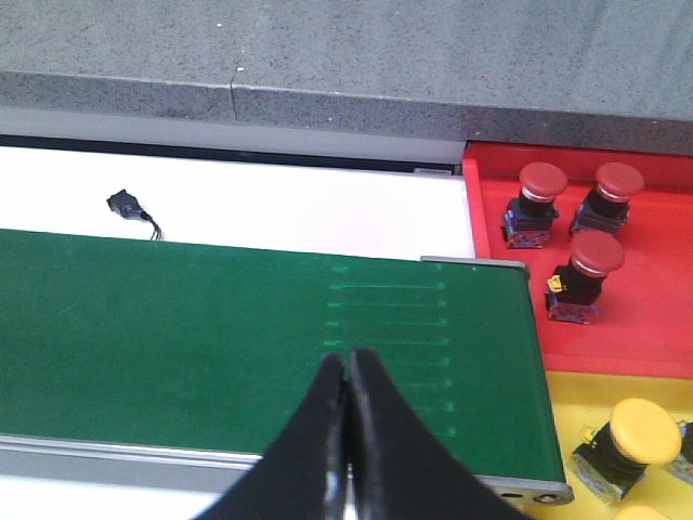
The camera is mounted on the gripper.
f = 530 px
Determine whether the yellow button at pixel (x=645, y=433) is narrower than 8 centimetres.
(A) No (B) Yes

B

